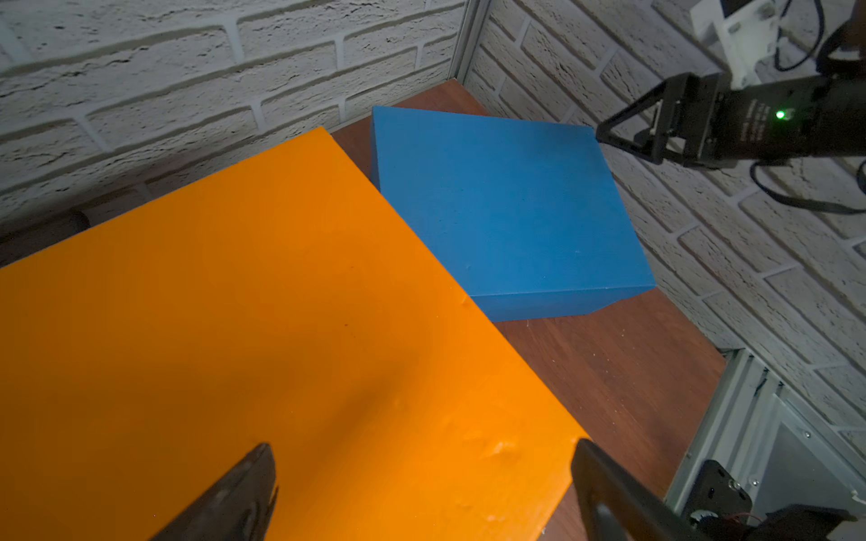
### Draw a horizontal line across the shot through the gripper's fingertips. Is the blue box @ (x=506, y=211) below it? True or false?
False.

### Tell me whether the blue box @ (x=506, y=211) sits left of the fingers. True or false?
False.

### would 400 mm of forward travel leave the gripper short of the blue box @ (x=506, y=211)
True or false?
False.

